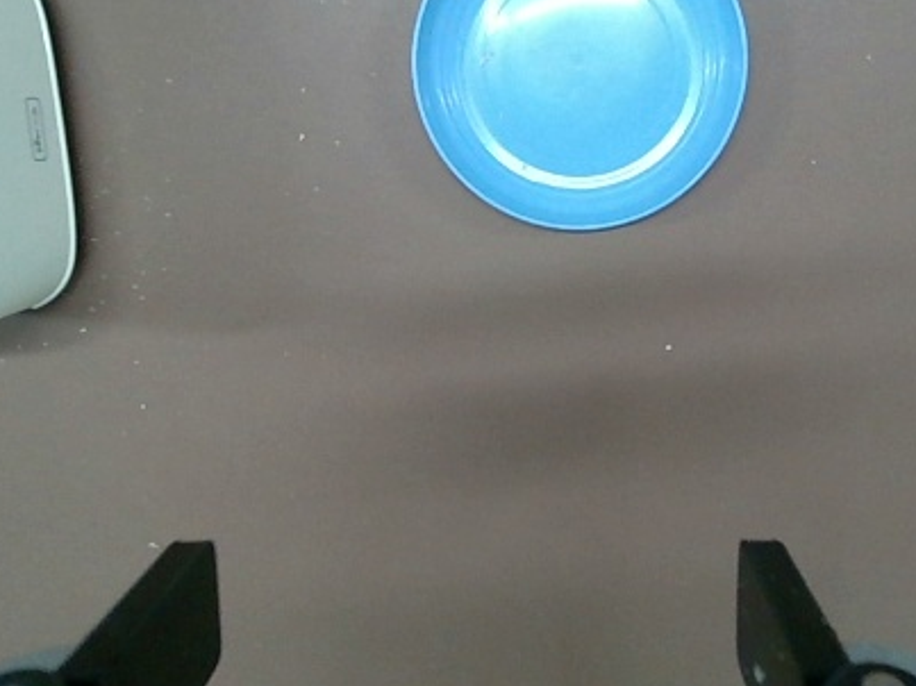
Operator: Gripper should avoid the blue plate at (583, 32). Up or down in the image?
Robot: down
Operator: Which side should the blue plate at (583, 32) be moved toward, right or left in this photo, to come in line with the gripper?
Robot: left
Operator: Looking at this image, if the gripper moves 0.3 m forward, will the fingertips travel beyond the blue plate at (583, 32)?
Robot: no
